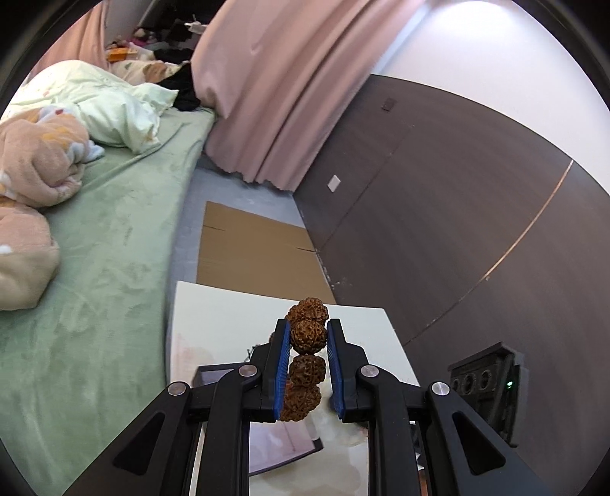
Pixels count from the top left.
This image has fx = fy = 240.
1. How far away from the viewer does the green bed located at (107,248) sit (cm)?
26.0
2. what depth is the spot at pixel (415,340) at
In cm, please.
77.2
3. Depth check: is the spot at pixel (233,221) in front of the spot at pixel (432,177) from the camera's point of view? True or false?
False
4. Measure the spot at pixel (233,221) to the spot at pixel (459,265), straight line. In cm, please.
110.1
5. Give me the depth of the spot at pixel (323,187). In cm, please.
147.9
6. So how far away from us is the spot at pixel (459,265) in this picture (cm)?
68.1
